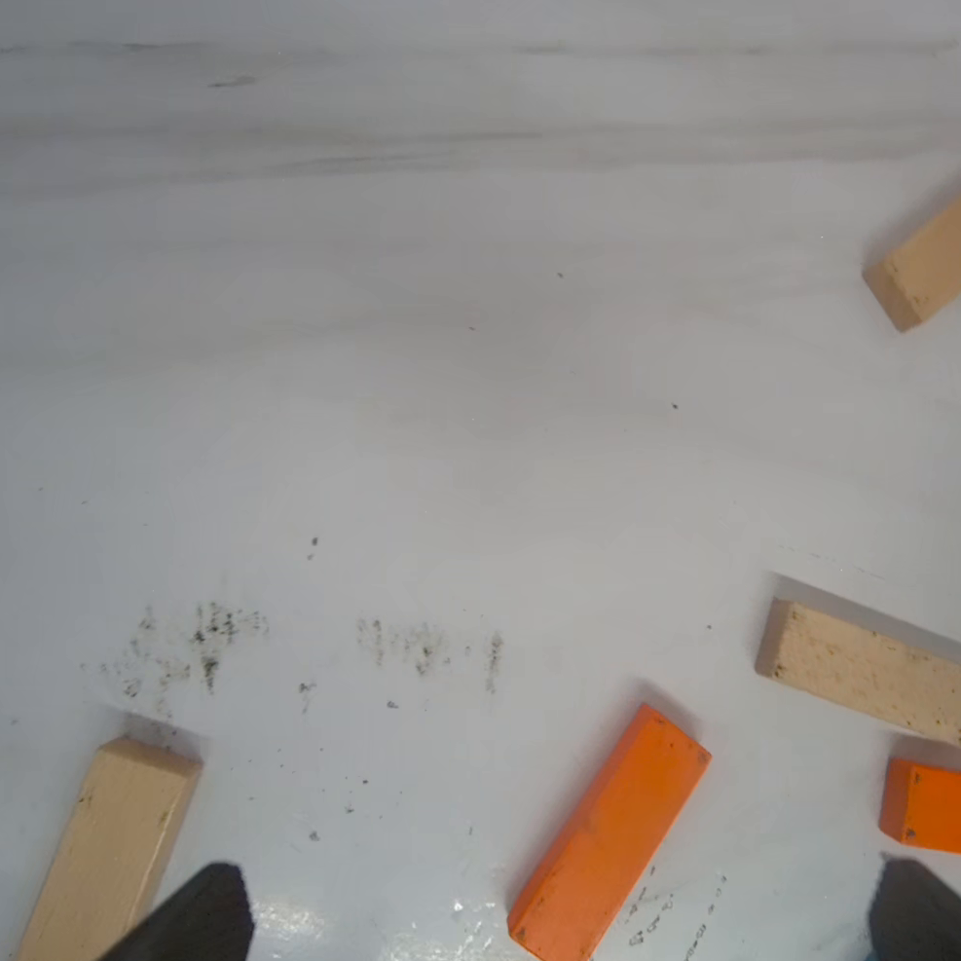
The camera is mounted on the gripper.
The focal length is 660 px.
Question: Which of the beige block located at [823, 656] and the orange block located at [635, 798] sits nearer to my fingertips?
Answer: the orange block

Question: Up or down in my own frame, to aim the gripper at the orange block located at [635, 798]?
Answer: down

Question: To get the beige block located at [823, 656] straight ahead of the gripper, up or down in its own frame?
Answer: down

